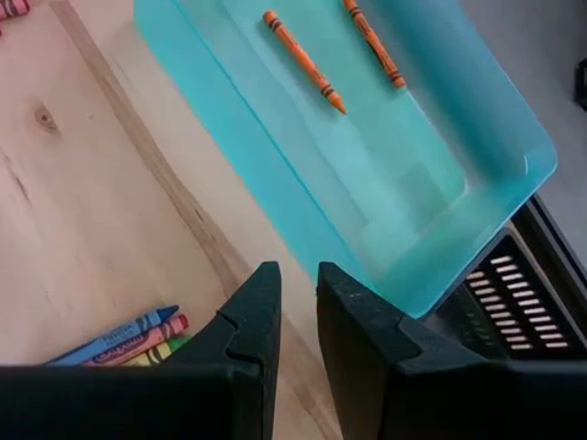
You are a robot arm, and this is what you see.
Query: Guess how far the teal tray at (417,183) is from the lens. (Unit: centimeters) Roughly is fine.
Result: 31
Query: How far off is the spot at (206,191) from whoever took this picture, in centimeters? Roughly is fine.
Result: 24
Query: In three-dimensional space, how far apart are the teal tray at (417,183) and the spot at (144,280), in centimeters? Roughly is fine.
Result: 21
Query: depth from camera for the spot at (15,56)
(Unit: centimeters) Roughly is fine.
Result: 21
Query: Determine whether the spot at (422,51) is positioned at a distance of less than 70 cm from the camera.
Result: yep
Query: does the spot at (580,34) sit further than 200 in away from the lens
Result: nope
